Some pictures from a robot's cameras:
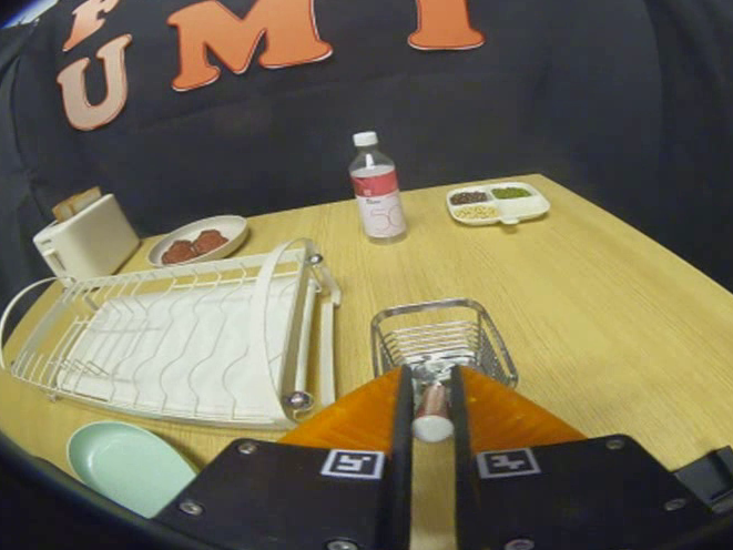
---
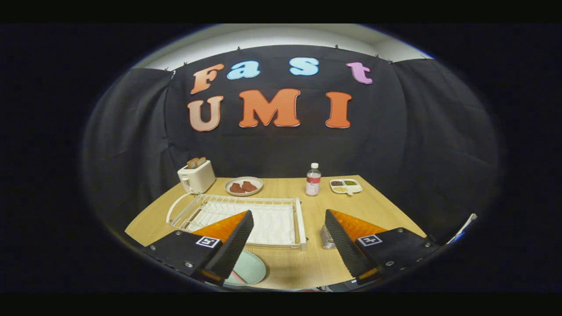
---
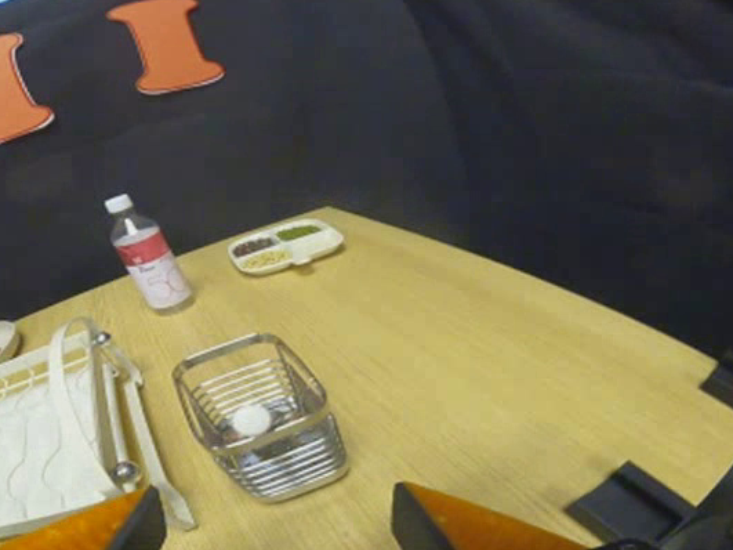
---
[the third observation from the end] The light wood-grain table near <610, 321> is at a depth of 11.7 in.
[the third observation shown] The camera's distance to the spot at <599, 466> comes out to 10.2 in.
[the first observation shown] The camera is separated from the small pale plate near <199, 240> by 24.9 in.
